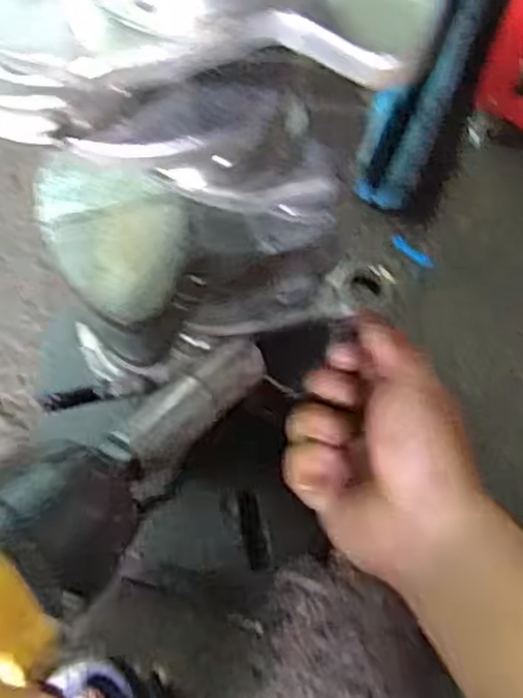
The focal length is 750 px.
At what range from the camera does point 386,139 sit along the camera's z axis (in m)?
0.93

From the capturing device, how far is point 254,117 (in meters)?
0.28

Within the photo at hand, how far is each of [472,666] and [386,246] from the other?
63.6 cm

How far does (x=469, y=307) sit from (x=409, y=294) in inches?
3.03

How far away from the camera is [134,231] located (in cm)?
35.8

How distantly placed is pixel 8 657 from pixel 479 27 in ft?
3.36

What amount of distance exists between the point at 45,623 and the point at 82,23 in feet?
0.55

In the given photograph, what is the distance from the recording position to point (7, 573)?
0.23 meters

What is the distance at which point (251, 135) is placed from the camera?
0.28 meters

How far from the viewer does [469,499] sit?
13.63 inches

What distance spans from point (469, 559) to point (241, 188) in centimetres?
18.3

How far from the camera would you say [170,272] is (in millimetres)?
357

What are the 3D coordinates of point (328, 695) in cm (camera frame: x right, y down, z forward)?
(6.5, 30.2, 78.9)

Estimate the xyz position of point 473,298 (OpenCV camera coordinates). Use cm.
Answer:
(26.1, -6.8, 92.3)

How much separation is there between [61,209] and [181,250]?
0.204ft

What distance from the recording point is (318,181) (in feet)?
1.03

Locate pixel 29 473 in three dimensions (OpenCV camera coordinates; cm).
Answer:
(-7.0, 3.4, 24.9)

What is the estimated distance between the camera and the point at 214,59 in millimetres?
226
